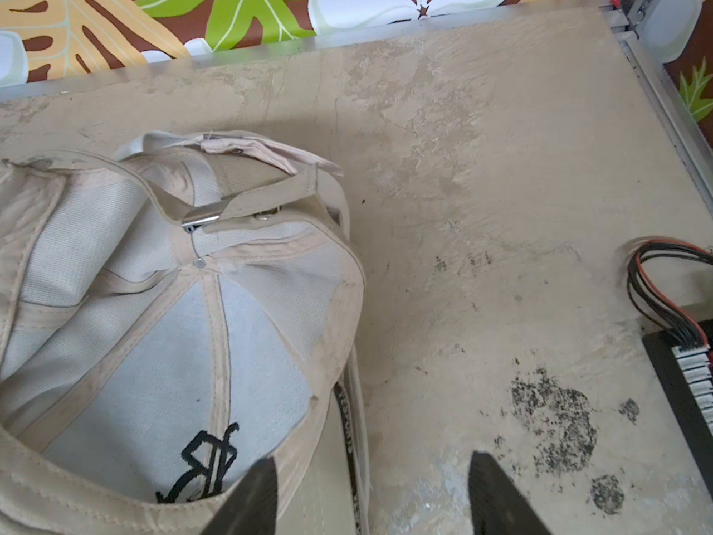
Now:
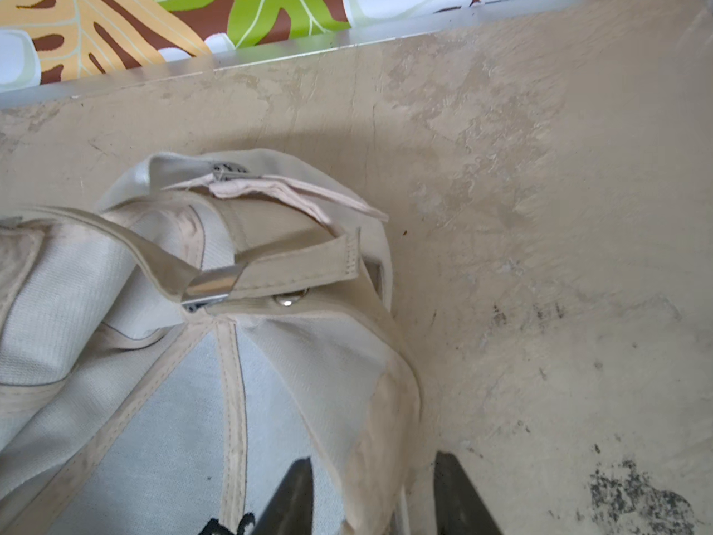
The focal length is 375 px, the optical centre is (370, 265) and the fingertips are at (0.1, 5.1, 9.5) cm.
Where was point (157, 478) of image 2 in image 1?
[153, 399]
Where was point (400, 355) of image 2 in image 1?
[352, 257]
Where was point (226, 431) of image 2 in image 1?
[212, 363]
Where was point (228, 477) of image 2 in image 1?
[214, 399]
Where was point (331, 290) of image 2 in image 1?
[297, 208]
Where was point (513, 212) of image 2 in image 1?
[452, 183]
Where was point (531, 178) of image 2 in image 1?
[466, 156]
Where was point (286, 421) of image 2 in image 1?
[263, 338]
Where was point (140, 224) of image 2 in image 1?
[144, 174]
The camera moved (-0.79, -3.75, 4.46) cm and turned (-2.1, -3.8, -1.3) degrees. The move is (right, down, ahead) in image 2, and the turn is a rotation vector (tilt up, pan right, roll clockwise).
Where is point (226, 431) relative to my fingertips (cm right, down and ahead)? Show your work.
Same point in image 1: (212, 363)
Lens distortion: small
Corrected for the turn = (212, 363) rotated by (2.1, 3.8, 1.3) degrees = (240, 343)
Shift in y = 343 − 431 = -88 px
Pixels from centre = 343 − 265 = 78 px
Depth = (focal length × move down − pixels from centre × move ahead) / shift = (375 × (-3.75) − 78 × 4.46) / (-88) = (-1406.25 − 347.88) / (-88) = -1754.13 / (-88) = 19.9 cm
Right of the camera ≈ -7.6 cm
Down from the camera ≈ 8.3 cm
From the fingertips = (right, down, depth) − fingertips = (-7.6, 8.3, 19.9) − (0.1, 5.1, 9.5) = (-7.7, 3.2, 10.4) cm
If I closed now, would that point be between the fingertips? no
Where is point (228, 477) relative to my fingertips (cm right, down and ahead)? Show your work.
Same point in image 1: (214, 399)
Lens distortion: small
Corrected for the turn = (214, 399) rotated by (2.1, 3.8, 1.3) degrees = (241, 377)
Shift in y = 377 − 477 = -100 px
Pixels from centre = 377 − 265 = 112 px
Depth = (focal length × move down − pixels from centre × move ahead) / shift = (375 × (-3.75) − 112 × 4.46) / (-100) = (-1406.25 − 499.52) / (-100) = -1905.77 / (-100) = 19.1 cm
Right of the camera ≈ -7.2 cm
Down from the camera ≈ 10.1 cm
From the fingertips = (right, down, depth) − fingertips = (-7.2, 10.1, 19.1) − (0.1, 5.1, 9.5) = (-7.3, 5.0, 9.6) cm
If I closed now, would that point be between the fingertips? no
